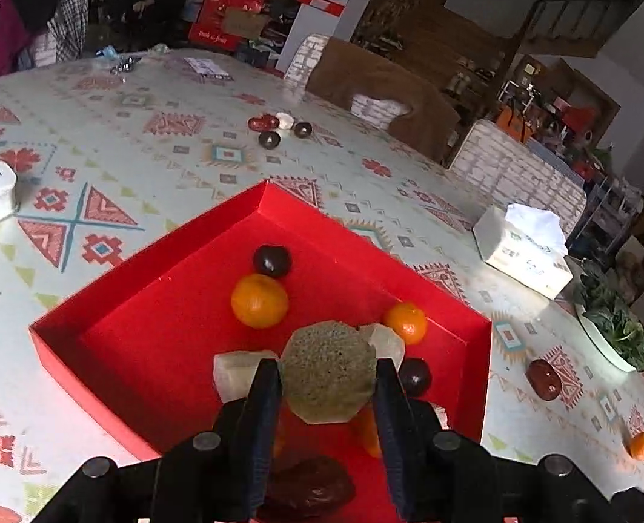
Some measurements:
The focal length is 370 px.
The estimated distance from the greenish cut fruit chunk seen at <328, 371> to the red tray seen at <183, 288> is 16 cm.
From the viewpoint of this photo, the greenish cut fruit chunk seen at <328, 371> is 11 cm away.
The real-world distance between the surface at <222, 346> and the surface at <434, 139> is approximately 88 cm.
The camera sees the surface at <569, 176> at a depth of 242 cm.
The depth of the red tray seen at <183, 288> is 24 cm.
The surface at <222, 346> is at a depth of 22 cm.
